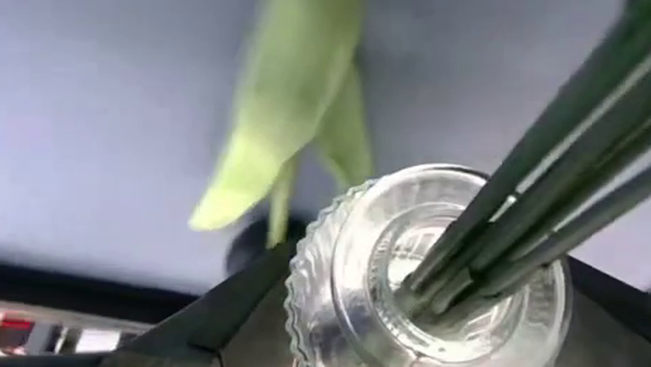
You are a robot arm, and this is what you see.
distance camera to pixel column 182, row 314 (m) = 0.072
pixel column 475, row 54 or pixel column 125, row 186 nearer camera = pixel column 475, row 54
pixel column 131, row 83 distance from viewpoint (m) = 0.117
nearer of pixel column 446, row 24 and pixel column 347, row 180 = pixel column 446, row 24
